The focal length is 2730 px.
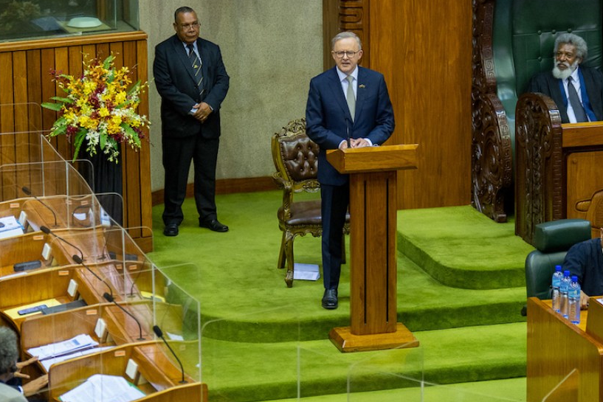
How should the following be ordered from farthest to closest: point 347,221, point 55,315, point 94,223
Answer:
point 347,221
point 94,223
point 55,315

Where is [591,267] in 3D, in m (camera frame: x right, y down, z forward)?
(1.38, 0.32, 12.98)

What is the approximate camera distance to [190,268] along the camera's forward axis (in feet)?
52.6

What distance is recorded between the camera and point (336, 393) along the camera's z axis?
46.5 ft

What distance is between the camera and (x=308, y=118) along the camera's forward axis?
1487 centimetres

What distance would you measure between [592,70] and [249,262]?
266 centimetres

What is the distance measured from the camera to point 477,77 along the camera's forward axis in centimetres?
1845

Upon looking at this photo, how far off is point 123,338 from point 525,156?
5.50 metres

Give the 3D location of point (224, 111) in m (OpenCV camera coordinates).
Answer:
(-0.57, -0.67, 20.40)

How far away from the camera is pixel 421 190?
61.7 feet

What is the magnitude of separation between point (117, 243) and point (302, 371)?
144cm

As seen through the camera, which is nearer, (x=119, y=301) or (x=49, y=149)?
(x=119, y=301)

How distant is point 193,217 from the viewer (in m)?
19.2

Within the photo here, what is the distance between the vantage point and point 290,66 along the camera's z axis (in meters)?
20.6

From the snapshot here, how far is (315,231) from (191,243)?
1.95m

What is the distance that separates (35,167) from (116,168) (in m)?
1.44

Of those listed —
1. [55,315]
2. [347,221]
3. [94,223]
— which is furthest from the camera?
[347,221]

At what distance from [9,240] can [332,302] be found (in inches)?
76.1

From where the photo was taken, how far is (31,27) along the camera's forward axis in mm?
16959

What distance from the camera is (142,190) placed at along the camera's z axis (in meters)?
17.6

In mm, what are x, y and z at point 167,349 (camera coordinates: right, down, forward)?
(-549, 610, 11226)
